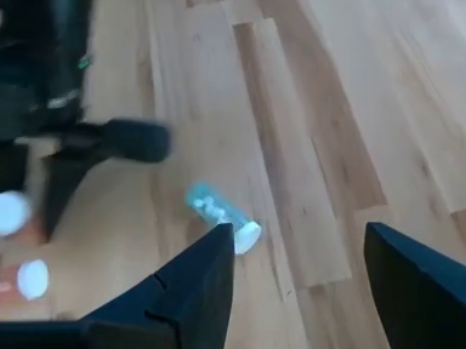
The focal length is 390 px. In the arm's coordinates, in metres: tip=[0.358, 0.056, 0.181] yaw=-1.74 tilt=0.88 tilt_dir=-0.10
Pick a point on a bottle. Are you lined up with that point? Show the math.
Bottle: at (208, 202)
Where the gripper would land if lowered vertically: (306, 331)
Gap right in the picture ~ -0.074 m
Gap up in the picture ~ 0.096 m
Picture right, in the arm's axes = (cos(yaw), sin(yaw)) = (cos(-1.74), sin(-1.74)) = (-0.168, -0.986)
Picture up, in the arm's axes = (-sin(yaw), cos(yaw)) = (0.986, -0.168)
Move = gap right * picture right + gap up * picture up = -0.074 * (-0.168, -0.986) + 0.096 * (0.986, -0.168) = (0.107, 0.057) m
Goal = tip + move = (0.358, 0.056) + (0.107, 0.057) = (0.465, 0.113) m
Distance to move = sqrt(0.107**2 + 0.057**2) = 0.121 m
Lined up (within 0.02 m)? 0.121 >= 0.02, so no
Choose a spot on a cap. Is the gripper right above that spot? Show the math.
Cap: at (6, 209)
Where the gripper would land if lowered vertically: (306, 331)
Gap right in the picture ~ -0.193 m
Gap up in the picture ~ 0.066 m
Picture right, in the arm's axes = (cos(yaw), sin(yaw)) = (cos(-1.74), sin(-1.74)) = (-0.168, -0.986)
Picture up, in the arm's axes = (-sin(yaw), cos(yaw)) = (0.986, -0.168)
Move = gap right * picture right + gap up * picture up = -0.193 * (-0.168, -0.986) + 0.066 * (0.986, -0.168) = (0.098, 0.179) m
Goal = tip + move = (0.358, 0.056) + (0.098, 0.179) = (0.456, 0.235) m
Distance to move = sqrt(0.098**2 + 0.179**2) = 0.204 m
Lined up (within 0.02 m)? 0.204 >= 0.02, so no
